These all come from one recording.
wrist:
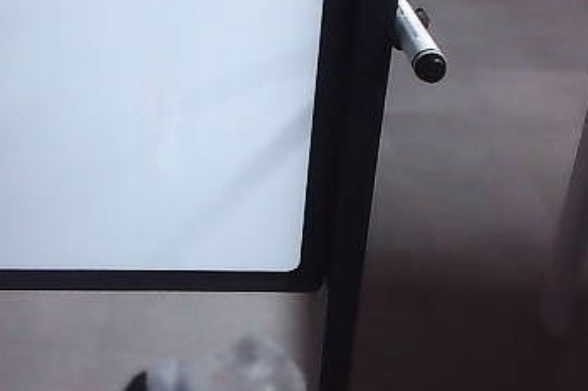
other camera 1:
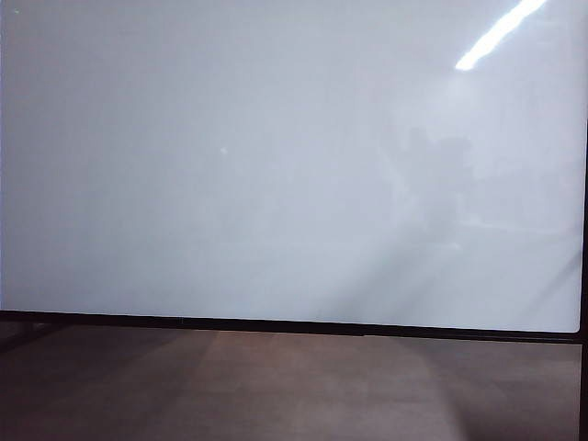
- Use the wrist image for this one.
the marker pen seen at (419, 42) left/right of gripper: right
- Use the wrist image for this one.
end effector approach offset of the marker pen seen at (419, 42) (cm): 29.5
